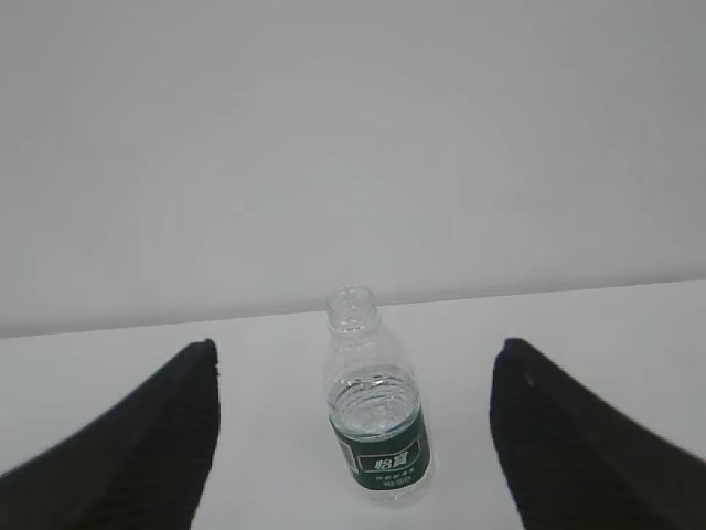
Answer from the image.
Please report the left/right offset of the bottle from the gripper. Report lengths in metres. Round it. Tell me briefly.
Probably 0.02 m to the right.
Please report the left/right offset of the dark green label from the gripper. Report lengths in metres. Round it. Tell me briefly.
Probably 0.03 m to the right.
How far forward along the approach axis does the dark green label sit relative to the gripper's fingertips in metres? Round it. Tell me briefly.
0.17 m from the fingertips.
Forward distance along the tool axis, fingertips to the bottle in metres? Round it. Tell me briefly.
The bottle is 0.17 m ahead.
